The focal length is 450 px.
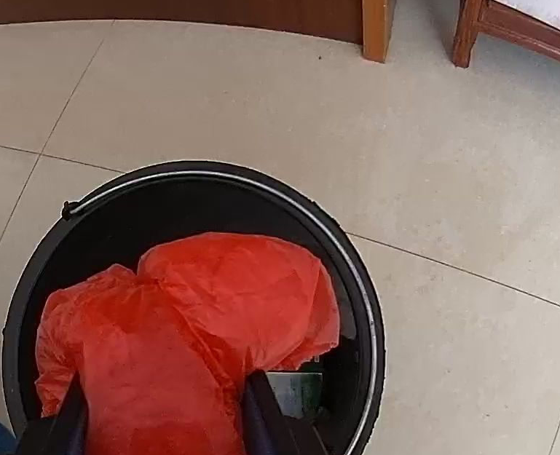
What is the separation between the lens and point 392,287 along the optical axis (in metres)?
0.478

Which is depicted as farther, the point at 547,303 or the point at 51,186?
the point at 51,186

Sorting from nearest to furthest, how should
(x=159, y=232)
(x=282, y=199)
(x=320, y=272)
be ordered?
(x=320, y=272) < (x=282, y=199) < (x=159, y=232)

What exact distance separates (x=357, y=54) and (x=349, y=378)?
47.6 centimetres

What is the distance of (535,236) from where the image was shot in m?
0.476

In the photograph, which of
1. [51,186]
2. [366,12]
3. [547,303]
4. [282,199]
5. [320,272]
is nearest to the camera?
[320,272]

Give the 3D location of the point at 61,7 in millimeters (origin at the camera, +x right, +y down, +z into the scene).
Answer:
(-359, -403, 657)

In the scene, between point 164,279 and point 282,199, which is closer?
point 164,279

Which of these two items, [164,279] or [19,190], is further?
[19,190]

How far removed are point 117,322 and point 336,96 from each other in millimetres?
520

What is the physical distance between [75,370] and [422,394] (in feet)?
1.383

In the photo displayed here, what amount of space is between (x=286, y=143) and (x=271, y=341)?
18.15 inches

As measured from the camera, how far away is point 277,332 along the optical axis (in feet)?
0.360

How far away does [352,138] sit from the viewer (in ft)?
1.777

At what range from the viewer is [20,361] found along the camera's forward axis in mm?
249

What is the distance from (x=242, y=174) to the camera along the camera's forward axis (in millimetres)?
270

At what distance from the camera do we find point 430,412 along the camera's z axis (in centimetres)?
42.9

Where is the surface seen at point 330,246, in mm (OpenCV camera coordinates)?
(29, 10, 252)

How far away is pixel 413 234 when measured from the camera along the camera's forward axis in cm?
49.4

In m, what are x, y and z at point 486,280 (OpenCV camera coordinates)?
(0.238, 0.053, 0.468)

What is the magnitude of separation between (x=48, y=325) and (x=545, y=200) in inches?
21.96

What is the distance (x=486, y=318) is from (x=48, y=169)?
2.006ft

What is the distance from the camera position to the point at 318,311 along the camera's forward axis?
12.0 cm
